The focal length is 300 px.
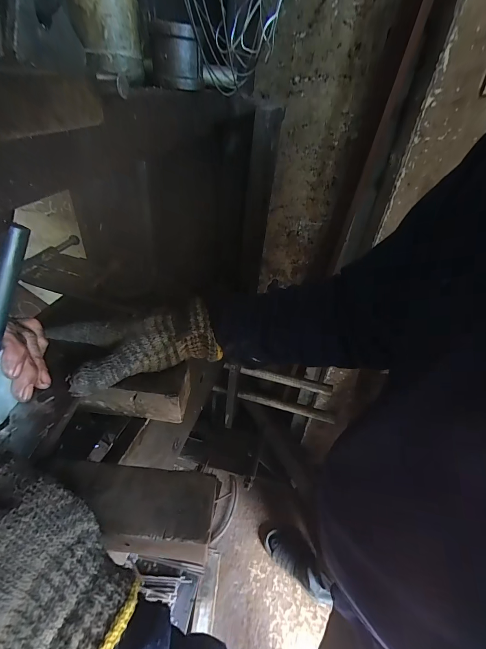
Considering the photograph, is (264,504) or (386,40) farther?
(264,504)

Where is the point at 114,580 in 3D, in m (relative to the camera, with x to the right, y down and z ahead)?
(-0.074, 0.148, 0.172)

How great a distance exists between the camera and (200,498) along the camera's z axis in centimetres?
23.2

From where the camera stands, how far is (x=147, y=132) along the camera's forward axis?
0.47 meters

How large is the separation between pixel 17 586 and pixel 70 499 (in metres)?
0.05

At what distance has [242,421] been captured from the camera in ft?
3.40

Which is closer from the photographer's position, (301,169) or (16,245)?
(16,245)

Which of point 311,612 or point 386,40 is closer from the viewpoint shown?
point 386,40

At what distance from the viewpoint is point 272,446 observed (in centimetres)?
104.4

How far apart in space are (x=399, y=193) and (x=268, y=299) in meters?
0.39

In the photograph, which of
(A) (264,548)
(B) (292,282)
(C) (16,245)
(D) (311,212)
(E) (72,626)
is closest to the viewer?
(E) (72,626)

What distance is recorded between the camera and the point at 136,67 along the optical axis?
1.053ft

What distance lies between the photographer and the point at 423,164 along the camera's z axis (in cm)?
52.9

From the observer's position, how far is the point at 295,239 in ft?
2.73

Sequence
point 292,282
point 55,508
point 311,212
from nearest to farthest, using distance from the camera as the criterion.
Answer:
point 55,508 < point 311,212 < point 292,282

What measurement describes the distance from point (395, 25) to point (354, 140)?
0.19 m

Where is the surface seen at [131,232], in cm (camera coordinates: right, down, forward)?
(-25.3, -20.8, 67.4)

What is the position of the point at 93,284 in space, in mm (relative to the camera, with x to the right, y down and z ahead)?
(-246, -66, 488)

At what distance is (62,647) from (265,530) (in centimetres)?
114.4

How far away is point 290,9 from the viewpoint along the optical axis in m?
0.53

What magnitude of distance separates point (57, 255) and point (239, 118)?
1.298 feet

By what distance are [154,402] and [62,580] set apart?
6.34 inches

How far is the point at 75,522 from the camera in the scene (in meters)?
0.19
